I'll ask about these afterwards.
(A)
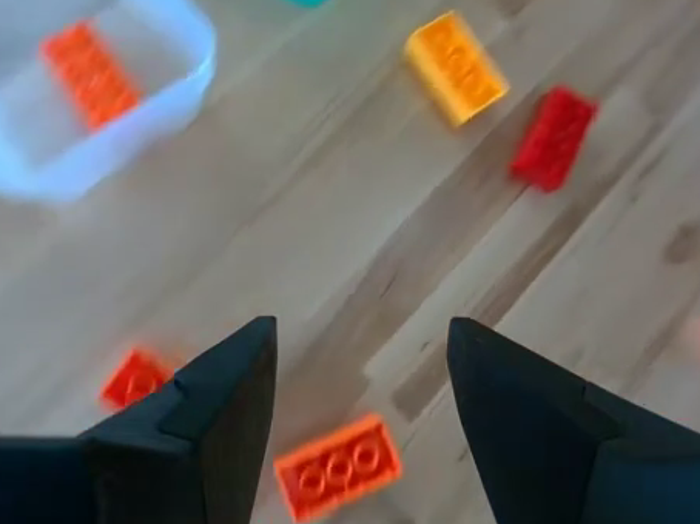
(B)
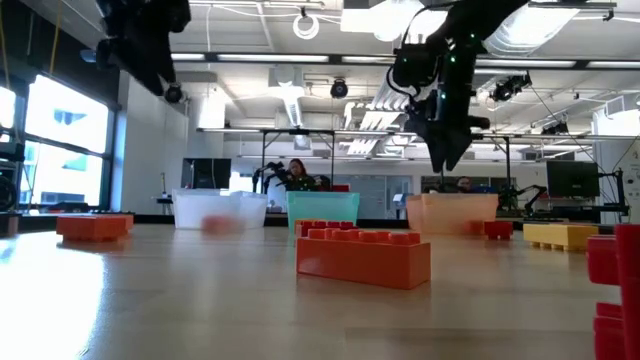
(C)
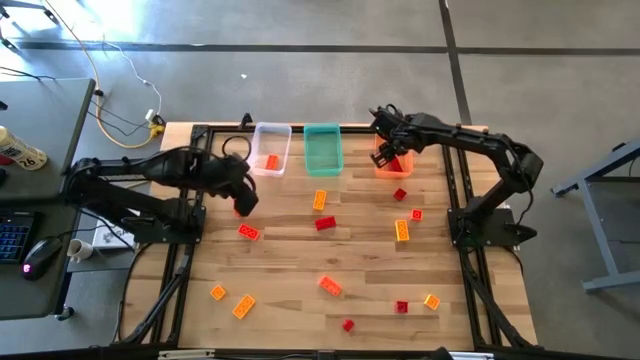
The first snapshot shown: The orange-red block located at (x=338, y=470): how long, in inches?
2.5 in.
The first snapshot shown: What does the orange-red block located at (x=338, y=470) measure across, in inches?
1.5 in.
